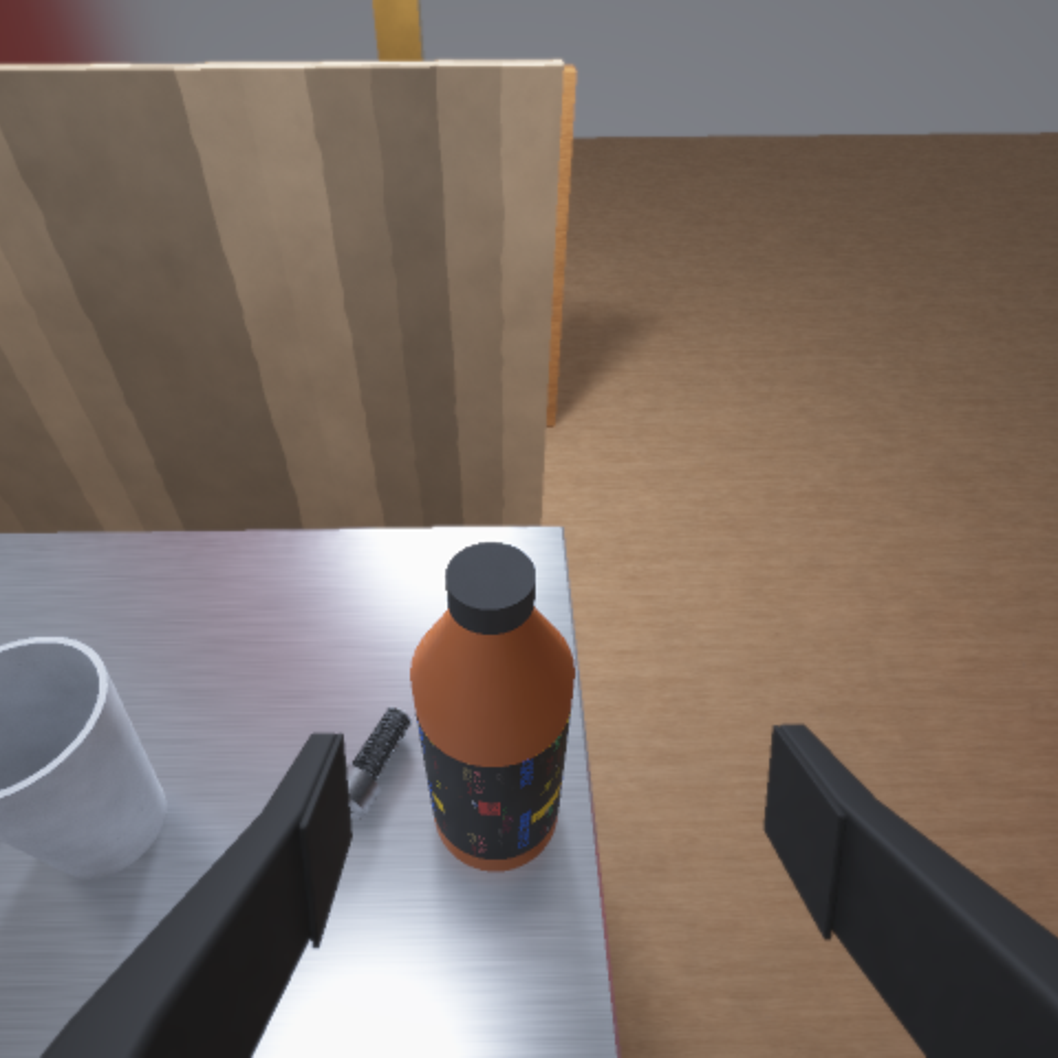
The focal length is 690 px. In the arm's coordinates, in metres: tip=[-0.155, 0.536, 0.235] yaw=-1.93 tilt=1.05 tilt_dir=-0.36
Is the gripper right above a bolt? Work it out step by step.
Bolt: pixel (375, 761)
Going straight down, the gripper lands at: (530, 1023)
Error right in the image ~ -0.075 m
Error up in the image ~ 0.108 m
Image right, in the arm's axes = (cos(yaw), sin(yaw)) = (cos(-1.93), sin(-1.93)) = (-0.352, -0.936)
Image up, in the arm's axes = (-sin(yaw), cos(yaw)) = (0.936, -0.352)
Move = error right * image right + error up * image up = -0.075 * (-0.352, -0.936) + 0.108 * (0.936, -0.352) = (0.127, 0.032) m
Goal = tip + move = (-0.155, 0.536) + (0.127, 0.032) = (-0.028, 0.568) m
Length of the move = sqrt(0.127**2 + 0.032**2) = 0.131 m
Lined up (within 0.02 m)? 0.131 >= 0.02, so no
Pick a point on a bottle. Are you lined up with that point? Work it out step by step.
Bottle: pixel (492, 710)
Going straight down, the gripper lands at: (530, 1023)
Error right in the image ~ -0.014 m
Error up in the image ~ 0.065 m
Image right, in the arm's axes = (cos(yaw), sin(yaw)) = (cos(-1.93), sin(-1.93)) = (-0.352, -0.936)
Image up, in the arm's axes = (-sin(yaw), cos(yaw)) = (0.936, -0.352)
Move = error right * image right + error up * image up = -0.014 * (-0.352, -0.936) + 0.065 * (0.936, -0.352) = (0.066, -0.010) m
Goal = tip + move = (-0.155, 0.536) + (0.066, -0.010) = (-0.089, 0.526) m
Length of the move = sqrt(0.066**2 + (-0.010)**2) = 0.067 m
Lined up (within 0.02 m)? 0.067 >= 0.02, so no
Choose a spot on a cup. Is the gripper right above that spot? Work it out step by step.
Cup: pixel (16, 737)
Going straight down, the gripper lands at: (530, 1023)
Error right in the image ~ -0.232 m
Error up in the image ~ 0.100 m
Image right, in the arm's axes = (cos(yaw), sin(yaw)) = (cos(-1.93), sin(-1.93)) = (-0.352, -0.936)
Image up, in the arm's axes = (-sin(yaw), cos(yaw)) = (0.936, -0.352)
Move = error right * image right + error up * image up = -0.232 * (-0.352, -0.936) + 0.100 * (0.936, -0.352) = (0.175, 0.182) m
Goal = tip + move = (-0.155, 0.536) + (0.175, 0.182) = (0.020, 0.718) m
Length of the move = sqrt(0.175**2 + 0.182**2) = 0.252 m
Lined up (within 0.02 m)? 0.252 >= 0.02, so no
